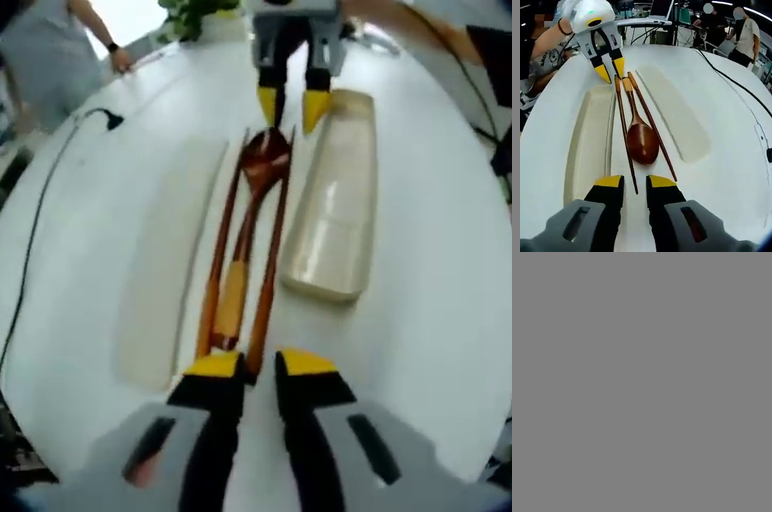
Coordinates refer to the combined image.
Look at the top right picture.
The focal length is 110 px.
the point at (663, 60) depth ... 29.1 cm
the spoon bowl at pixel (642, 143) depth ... 12.8 cm
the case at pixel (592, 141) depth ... 14.1 cm
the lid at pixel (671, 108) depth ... 18.3 cm
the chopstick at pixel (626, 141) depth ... 13.7 cm
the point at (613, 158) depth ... 13.3 cm
